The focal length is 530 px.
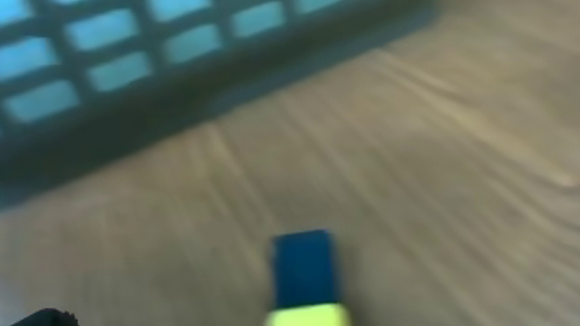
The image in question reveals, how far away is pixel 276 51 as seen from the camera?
28.8 centimetres

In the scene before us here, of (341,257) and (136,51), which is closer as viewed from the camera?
(341,257)

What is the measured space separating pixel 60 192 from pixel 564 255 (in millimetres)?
235

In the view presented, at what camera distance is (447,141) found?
0.25 m

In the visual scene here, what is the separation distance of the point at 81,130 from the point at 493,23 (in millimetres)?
254

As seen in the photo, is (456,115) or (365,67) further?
(365,67)

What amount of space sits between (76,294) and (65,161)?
0.08 meters

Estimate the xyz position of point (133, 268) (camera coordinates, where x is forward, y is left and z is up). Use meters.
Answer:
(0.228, 0.065, -0.044)

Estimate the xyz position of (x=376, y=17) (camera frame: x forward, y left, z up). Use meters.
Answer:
(0.313, -0.053, 0.088)

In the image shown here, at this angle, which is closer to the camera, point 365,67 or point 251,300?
point 251,300

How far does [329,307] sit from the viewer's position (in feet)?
0.58

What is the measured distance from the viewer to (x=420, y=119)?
269 millimetres

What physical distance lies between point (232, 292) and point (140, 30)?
12.3cm

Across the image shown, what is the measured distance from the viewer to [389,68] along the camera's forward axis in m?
0.31

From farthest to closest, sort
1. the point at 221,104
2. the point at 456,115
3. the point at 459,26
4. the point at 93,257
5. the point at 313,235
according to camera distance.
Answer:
the point at 459,26
the point at 221,104
the point at 456,115
the point at 93,257
the point at 313,235

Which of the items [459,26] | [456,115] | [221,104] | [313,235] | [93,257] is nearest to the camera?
[313,235]

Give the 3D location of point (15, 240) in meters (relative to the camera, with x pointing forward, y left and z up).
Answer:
(0.254, 0.126, -0.036)

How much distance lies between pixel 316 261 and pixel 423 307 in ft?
0.14

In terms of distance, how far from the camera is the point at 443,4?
0.36 metres

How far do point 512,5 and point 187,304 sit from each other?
0.29 meters

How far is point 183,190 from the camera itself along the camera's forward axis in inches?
10.22

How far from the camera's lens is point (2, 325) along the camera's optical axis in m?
0.22

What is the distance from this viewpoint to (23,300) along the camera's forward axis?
8.89 inches
